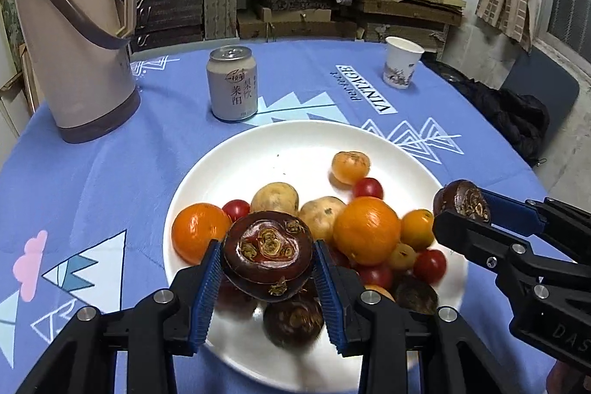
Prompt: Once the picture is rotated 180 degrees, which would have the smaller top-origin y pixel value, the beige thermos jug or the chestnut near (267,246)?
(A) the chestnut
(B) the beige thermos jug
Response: (A)

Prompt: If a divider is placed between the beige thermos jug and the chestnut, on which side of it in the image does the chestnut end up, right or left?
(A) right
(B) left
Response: (A)

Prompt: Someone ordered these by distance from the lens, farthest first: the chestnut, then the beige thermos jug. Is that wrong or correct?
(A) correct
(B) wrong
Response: (B)

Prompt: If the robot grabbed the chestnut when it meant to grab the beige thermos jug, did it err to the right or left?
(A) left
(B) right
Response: (B)

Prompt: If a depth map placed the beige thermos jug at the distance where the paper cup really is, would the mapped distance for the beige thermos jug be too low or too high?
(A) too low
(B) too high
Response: (B)

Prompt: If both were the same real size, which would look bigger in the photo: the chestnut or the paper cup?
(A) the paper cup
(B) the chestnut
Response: (B)

